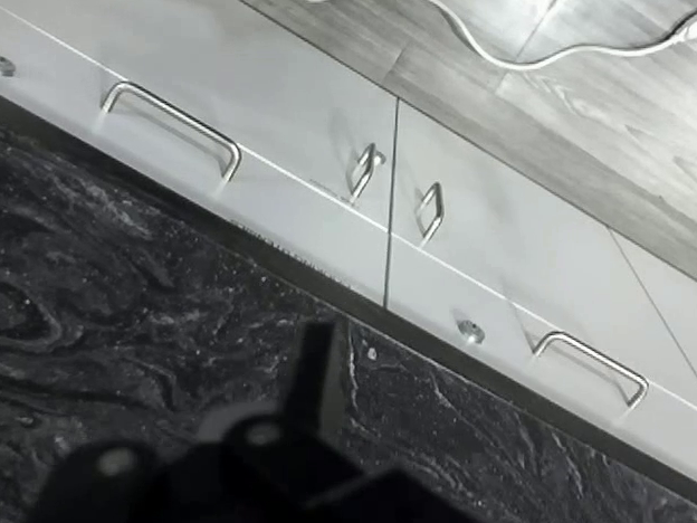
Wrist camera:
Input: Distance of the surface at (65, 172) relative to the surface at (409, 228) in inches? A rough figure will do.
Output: 11
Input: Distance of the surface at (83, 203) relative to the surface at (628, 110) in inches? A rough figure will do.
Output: 31
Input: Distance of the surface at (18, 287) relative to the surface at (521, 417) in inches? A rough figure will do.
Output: 14
